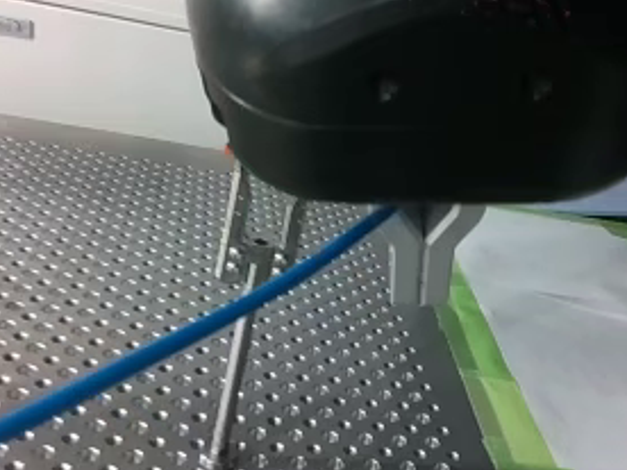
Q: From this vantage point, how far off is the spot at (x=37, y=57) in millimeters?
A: Approx. 1121 mm
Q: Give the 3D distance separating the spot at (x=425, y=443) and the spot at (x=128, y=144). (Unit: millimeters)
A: Approx. 459 mm
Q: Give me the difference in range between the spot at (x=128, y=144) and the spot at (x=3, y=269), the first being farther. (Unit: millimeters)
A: Approx. 248 mm
